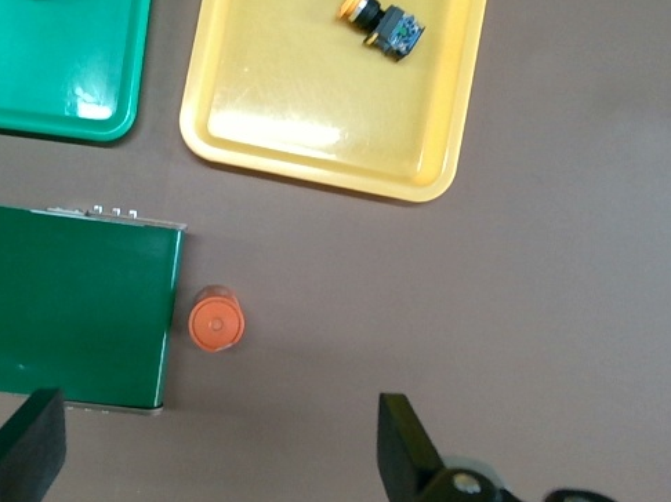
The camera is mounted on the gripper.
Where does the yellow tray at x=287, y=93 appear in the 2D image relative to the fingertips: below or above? above
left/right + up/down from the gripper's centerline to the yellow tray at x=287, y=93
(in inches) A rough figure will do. right: 2, up: 5
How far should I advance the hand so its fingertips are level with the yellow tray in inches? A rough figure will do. 15
